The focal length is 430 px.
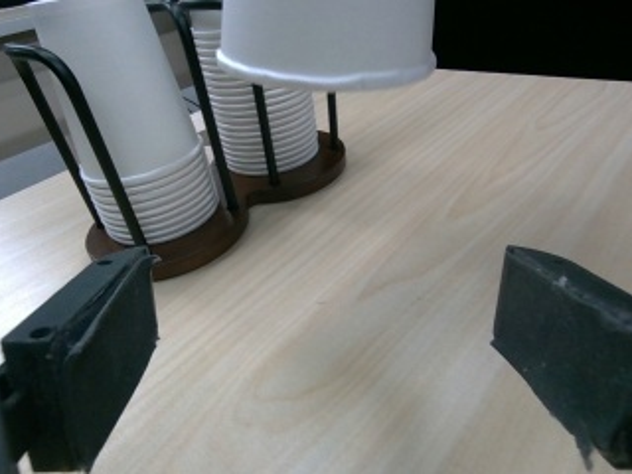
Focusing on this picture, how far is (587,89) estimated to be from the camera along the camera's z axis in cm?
40.4

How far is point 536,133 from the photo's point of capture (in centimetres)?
34.1

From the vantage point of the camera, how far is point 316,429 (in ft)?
0.522

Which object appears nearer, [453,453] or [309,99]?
[453,453]

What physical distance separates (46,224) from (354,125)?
270 mm

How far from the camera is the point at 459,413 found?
159mm

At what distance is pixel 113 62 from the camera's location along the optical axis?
202 mm

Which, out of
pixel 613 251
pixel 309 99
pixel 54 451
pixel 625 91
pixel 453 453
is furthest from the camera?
pixel 625 91

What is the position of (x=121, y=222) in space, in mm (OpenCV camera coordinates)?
(-112, -9, 241)

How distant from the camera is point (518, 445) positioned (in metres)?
0.148

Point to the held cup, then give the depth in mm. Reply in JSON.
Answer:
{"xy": [328, 40], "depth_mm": 122}

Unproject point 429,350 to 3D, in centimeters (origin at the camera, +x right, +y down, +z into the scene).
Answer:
(4.8, 4.8, 18.4)

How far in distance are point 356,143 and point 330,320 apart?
0.661 ft

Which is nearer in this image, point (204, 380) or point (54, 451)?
point (54, 451)

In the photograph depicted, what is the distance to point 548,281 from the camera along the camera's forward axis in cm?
8.3

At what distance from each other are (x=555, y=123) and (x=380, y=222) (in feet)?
0.636

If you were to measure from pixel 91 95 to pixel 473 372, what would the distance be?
21.4 centimetres

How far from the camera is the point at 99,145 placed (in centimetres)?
19.6
